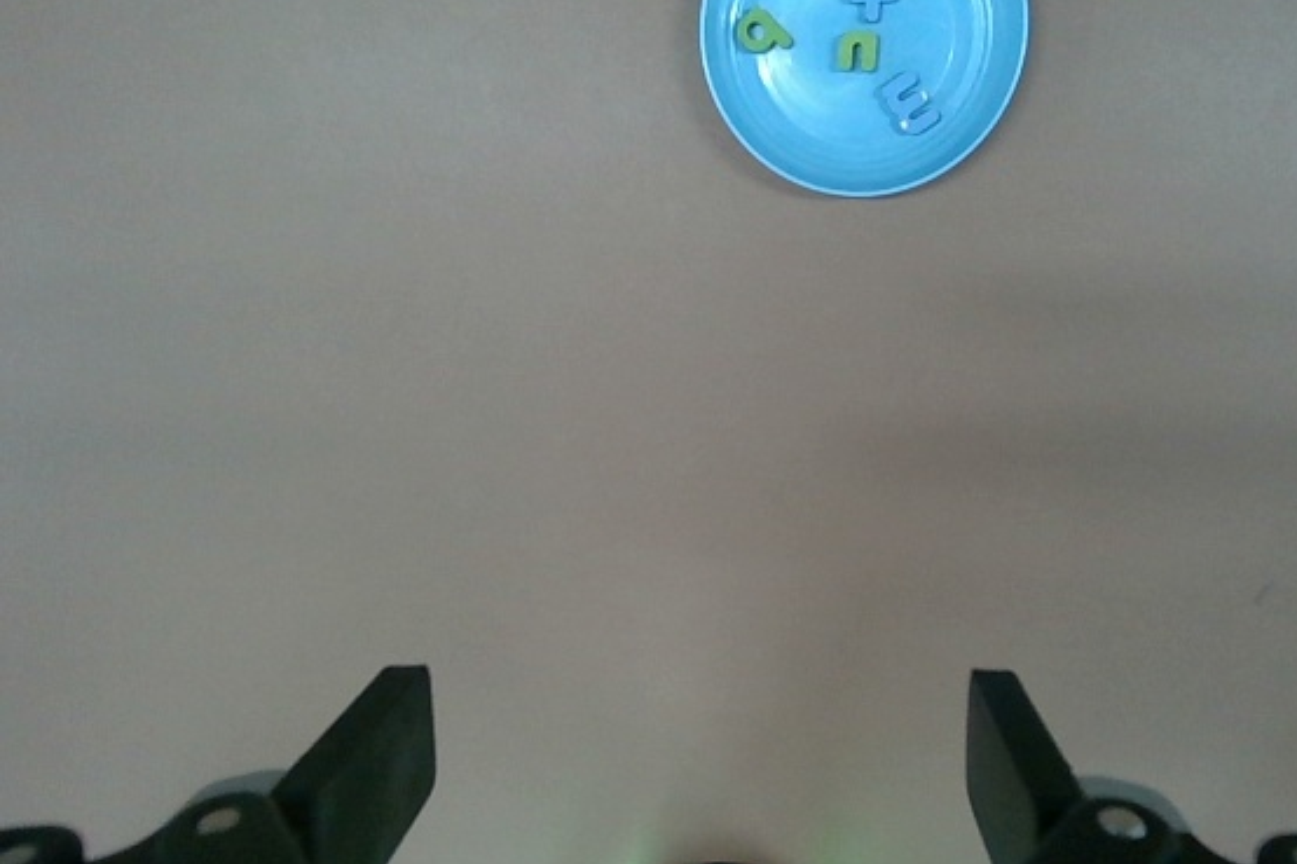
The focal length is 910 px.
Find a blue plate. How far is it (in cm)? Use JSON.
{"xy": [867, 5], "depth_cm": 56.5}
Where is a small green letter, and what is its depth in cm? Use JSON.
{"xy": [757, 29], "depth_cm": 56.7}
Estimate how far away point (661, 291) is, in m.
0.62
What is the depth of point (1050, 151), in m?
0.58
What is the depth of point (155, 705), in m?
0.70
